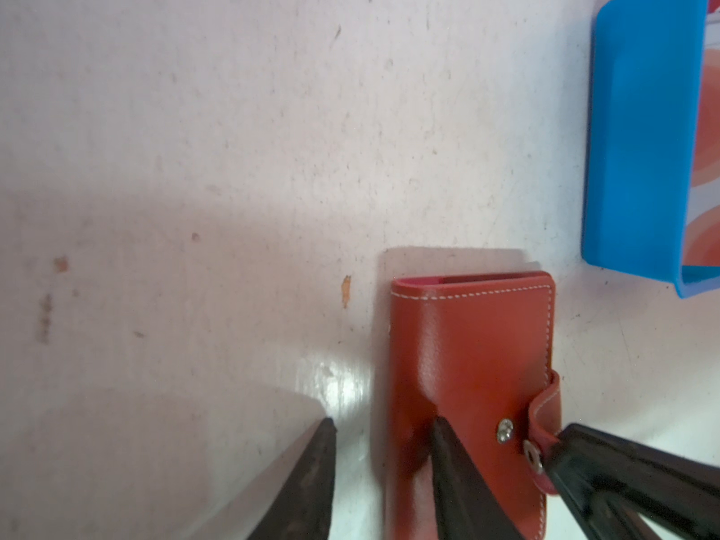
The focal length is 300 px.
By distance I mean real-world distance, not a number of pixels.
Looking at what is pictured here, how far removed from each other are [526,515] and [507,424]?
4.1 centimetres

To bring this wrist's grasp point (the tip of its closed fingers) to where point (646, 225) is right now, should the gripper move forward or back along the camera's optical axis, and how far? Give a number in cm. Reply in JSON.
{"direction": "forward", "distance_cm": 1.9}

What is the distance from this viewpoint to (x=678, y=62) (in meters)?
0.10

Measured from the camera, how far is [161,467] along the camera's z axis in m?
0.08

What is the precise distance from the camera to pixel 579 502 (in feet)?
0.29

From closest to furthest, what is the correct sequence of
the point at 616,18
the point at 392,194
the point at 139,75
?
1. the point at 139,75
2. the point at 392,194
3. the point at 616,18

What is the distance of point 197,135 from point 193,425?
70mm

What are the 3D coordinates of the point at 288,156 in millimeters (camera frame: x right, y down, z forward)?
(-19, -30, 86)

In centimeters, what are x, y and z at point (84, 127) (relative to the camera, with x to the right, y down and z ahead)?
(-5.9, -2.9, 7.0)

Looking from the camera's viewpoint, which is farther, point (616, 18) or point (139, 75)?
point (616, 18)

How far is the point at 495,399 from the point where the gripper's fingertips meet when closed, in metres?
0.04

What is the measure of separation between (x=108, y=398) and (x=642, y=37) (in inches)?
8.28

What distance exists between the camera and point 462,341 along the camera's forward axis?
9.5 cm

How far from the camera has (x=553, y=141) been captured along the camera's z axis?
0.417 ft

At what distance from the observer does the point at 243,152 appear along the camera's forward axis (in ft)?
0.27

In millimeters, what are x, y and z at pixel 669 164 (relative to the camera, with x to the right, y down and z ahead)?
(117, -37, 104)

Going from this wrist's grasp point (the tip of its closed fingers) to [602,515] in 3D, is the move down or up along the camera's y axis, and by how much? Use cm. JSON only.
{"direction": "down", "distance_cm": 1.8}

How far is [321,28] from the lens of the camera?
0.09 m

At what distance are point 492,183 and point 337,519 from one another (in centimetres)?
12.5

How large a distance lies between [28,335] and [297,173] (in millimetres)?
67

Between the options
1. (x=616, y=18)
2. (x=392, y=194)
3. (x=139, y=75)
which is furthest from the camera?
(x=616, y=18)

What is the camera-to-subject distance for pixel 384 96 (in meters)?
0.09

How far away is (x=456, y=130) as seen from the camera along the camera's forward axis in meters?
0.10

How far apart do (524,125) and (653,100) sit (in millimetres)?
49

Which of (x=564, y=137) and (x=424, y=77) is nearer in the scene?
(x=424, y=77)

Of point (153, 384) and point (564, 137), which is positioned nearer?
point (153, 384)

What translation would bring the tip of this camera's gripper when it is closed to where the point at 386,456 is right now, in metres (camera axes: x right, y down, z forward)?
(0.003, 0.012, 0.013)
